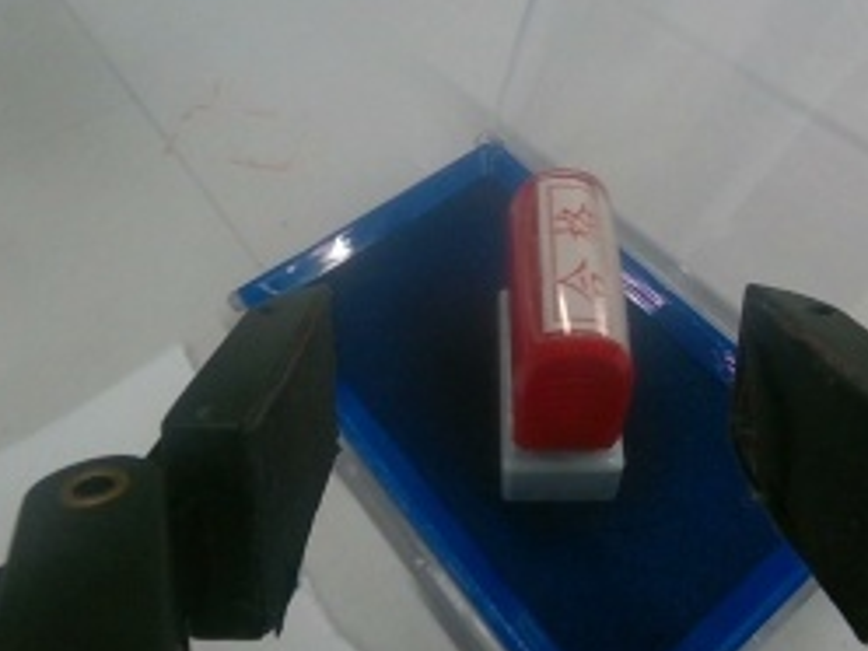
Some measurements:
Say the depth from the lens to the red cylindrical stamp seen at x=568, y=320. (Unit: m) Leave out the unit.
0.121

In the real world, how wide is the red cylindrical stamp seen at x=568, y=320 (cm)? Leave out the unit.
1.8

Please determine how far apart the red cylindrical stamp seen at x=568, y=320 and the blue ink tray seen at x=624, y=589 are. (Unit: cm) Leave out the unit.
6.0

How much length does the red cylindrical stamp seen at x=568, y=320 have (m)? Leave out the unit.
0.051

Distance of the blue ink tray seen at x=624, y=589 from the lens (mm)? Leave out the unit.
146

